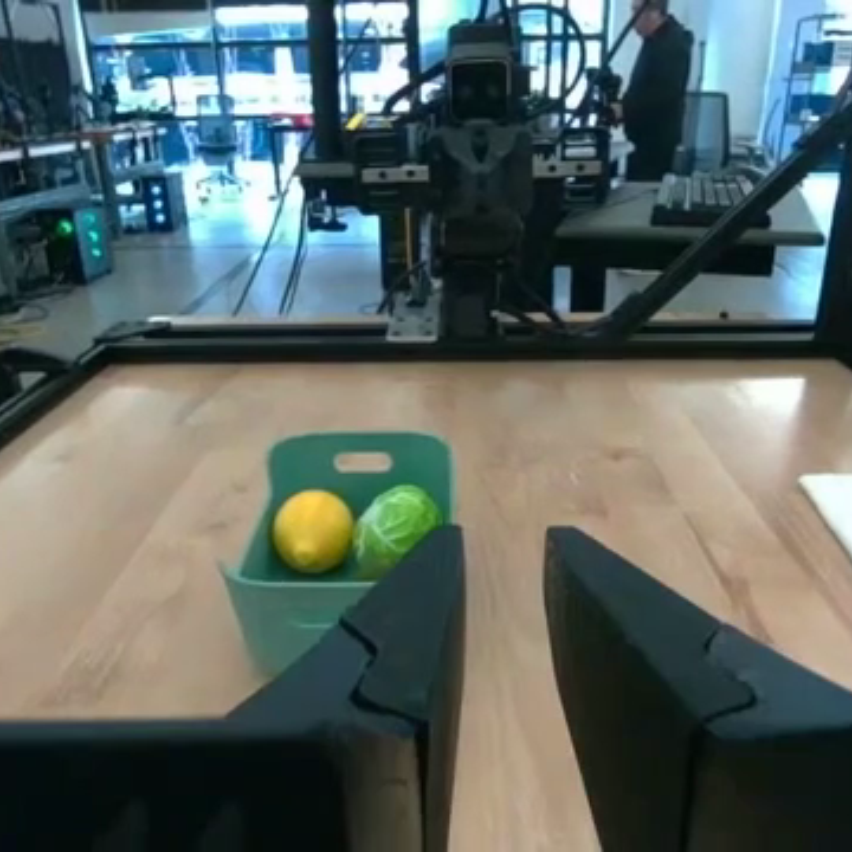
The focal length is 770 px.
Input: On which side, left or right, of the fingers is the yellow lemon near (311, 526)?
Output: left
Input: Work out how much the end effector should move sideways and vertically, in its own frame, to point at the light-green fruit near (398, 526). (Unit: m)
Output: The gripper should go 0.031 m left and 0.117 m down.
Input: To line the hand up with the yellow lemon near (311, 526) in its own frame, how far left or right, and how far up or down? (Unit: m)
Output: To line the gripper up with the yellow lemon near (311, 526) in its own frame, it should move 0.076 m left and 0.121 m down.
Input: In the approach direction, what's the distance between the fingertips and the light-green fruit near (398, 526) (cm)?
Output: 24.5 cm from the fingertips.
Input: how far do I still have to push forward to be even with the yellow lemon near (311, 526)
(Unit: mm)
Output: I'd say 252 mm.
